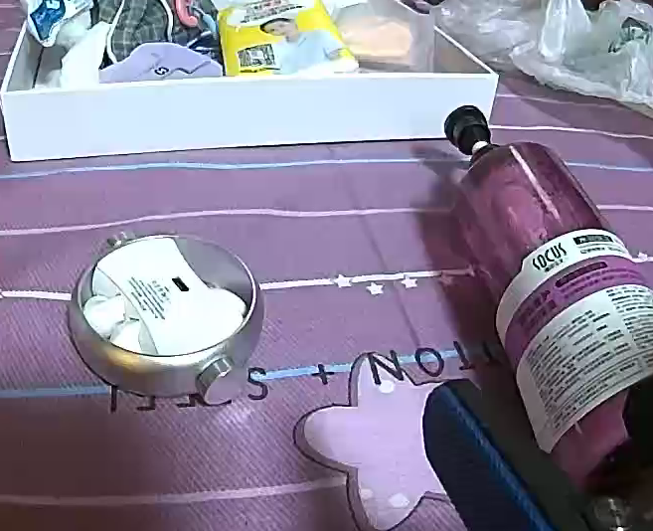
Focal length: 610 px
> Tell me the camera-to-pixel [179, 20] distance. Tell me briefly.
About 0.358 metres from the camera.
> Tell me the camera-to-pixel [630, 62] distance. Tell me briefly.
Close to 0.350 metres.
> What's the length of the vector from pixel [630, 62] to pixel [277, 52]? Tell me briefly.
The distance is about 0.233 metres.
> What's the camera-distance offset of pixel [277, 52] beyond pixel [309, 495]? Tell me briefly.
0.149 metres farther.
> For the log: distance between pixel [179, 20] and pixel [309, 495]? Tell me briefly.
I get 0.306 metres.
